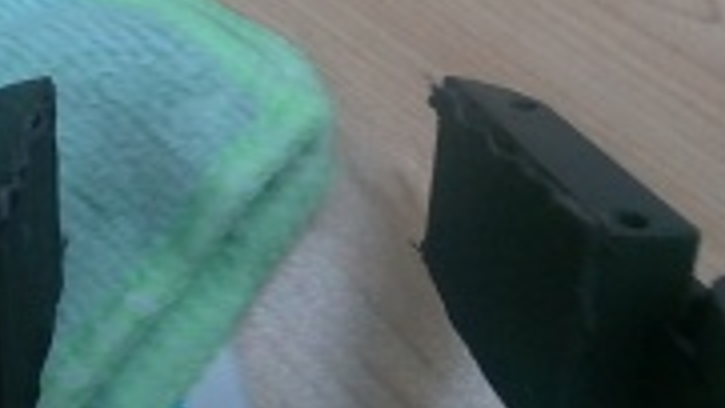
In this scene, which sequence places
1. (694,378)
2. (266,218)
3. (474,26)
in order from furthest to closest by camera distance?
(474,26)
(266,218)
(694,378)

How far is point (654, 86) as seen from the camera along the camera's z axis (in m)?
0.14

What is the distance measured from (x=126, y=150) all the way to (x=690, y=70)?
8.6 centimetres

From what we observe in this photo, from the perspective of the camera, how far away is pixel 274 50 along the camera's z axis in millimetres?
124

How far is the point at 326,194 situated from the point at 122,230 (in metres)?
0.03

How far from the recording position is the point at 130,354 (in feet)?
0.30

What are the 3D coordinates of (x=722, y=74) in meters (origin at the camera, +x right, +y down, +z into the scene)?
(0.051, -0.020, 0.139)

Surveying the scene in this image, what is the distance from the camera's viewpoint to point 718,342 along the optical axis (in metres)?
0.07

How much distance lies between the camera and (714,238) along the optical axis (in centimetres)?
13.1

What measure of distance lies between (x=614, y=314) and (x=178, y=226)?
0.04 metres

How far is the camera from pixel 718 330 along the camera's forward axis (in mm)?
72

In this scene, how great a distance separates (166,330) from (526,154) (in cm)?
4.2

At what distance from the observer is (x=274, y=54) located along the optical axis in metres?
0.12

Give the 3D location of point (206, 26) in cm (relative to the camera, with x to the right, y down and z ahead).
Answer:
(-1.9, -2.2, 10.6)

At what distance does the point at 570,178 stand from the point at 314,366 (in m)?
0.05

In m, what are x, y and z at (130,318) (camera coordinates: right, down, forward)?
(-0.024, 0.012, 0.091)

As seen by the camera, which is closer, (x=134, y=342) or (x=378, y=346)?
(x=134, y=342)

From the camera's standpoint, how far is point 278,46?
0.412 feet

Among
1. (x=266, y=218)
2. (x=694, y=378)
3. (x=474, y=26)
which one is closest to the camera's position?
(x=694, y=378)

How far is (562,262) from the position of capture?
3.03 inches

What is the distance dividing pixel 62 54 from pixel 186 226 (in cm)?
2.6

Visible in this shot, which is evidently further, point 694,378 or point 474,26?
point 474,26

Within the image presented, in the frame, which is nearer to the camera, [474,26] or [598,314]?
[598,314]
